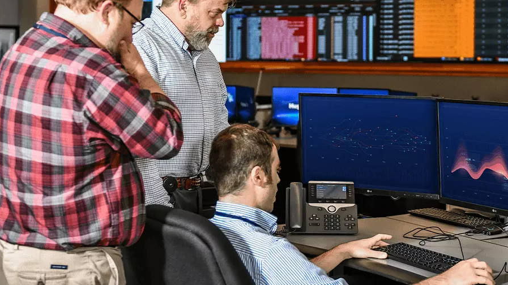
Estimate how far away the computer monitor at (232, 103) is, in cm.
570.7
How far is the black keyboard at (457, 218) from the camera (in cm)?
259.2
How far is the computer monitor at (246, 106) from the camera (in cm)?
572.7
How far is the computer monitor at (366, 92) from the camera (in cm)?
525.8
